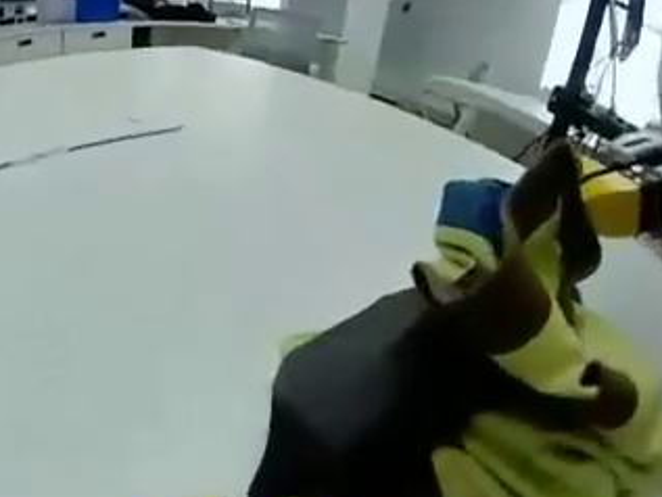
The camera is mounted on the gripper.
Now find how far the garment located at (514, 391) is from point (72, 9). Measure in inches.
Best guess: 108 in.

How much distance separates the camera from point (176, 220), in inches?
It's 10 in away.

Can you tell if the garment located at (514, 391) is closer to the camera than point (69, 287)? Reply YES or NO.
YES

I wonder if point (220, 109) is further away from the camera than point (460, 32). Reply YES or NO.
NO

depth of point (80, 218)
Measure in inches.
The depth is 9 in.

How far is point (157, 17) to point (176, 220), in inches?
Close to 100 in.

